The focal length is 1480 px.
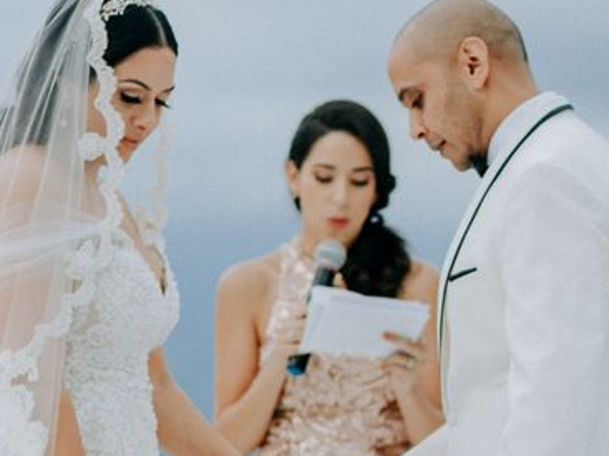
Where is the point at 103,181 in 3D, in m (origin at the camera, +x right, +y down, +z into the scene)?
(-0.59, -0.14, 4.34)

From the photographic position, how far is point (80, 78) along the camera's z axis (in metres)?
4.41

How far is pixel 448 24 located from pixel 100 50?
103 cm

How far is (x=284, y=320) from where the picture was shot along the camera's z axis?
6727 mm

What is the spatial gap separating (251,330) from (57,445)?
2.73 metres

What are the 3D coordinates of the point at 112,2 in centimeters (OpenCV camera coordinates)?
(-59, -69, 447)

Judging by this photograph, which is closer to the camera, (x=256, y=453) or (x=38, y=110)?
(x=38, y=110)

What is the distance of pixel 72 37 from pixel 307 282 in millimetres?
2604

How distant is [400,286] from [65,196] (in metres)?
2.79

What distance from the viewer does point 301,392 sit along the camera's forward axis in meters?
6.65

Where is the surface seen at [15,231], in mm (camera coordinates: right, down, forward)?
(-825, 10, 4199)

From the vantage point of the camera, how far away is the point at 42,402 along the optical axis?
163 inches

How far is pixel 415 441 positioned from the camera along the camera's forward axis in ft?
21.6

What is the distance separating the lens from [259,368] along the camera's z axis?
6789 mm

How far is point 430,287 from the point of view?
688cm

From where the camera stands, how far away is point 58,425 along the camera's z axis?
414 centimetres

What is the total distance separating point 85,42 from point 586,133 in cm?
150

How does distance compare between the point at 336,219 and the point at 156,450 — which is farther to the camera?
the point at 336,219

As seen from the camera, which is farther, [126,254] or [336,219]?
[336,219]

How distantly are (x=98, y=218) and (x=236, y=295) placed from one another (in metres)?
2.49

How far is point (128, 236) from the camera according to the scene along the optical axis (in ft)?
15.0
